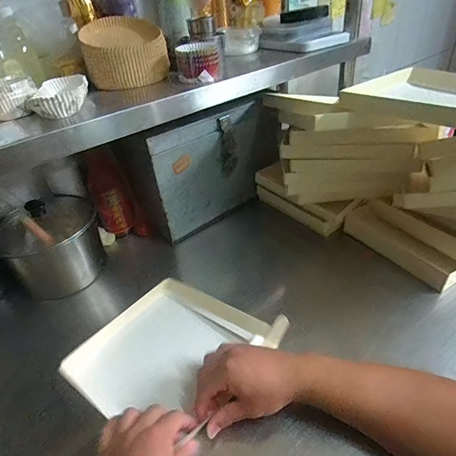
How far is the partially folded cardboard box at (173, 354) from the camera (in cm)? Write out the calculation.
Edge pixels: (59, 372), (289, 321)
Real span ≈ 36.5 cm
Apparent span = √((289 - 59)² + (372 - 321)²) = 236 px
Focal length ≈ 340 px
Depth = focal length · real span / apparent span = 340 · 36.5 / 236 = 52.6 cm
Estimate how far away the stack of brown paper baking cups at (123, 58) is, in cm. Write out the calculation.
Edge pixels: (81, 53), (168, 53)
Real span ≈ 16.0 cm
Apparent span = 168 - 81 = 87 px
Depth = focal length · real span / apparent span = 340 · 16.0 / 87 = 62.5 cm
